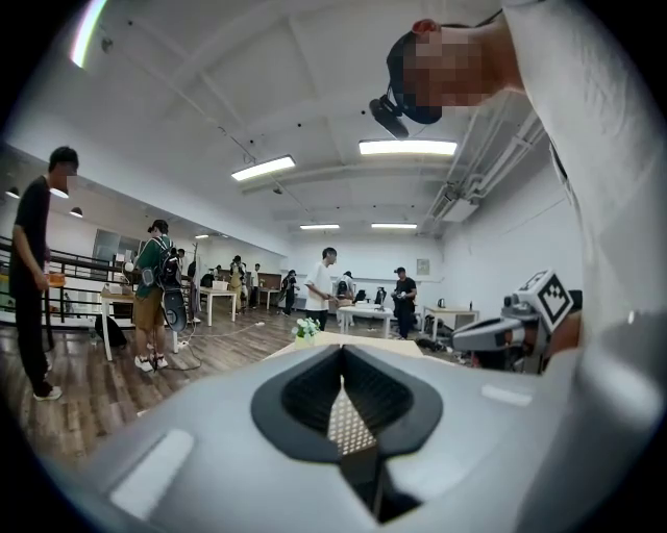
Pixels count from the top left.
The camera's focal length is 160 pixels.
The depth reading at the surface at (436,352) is 2.34 m.
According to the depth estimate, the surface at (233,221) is 3.45 m from the camera.
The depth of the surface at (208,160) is 2.49 m.
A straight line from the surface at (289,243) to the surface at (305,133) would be 4.07 m long.
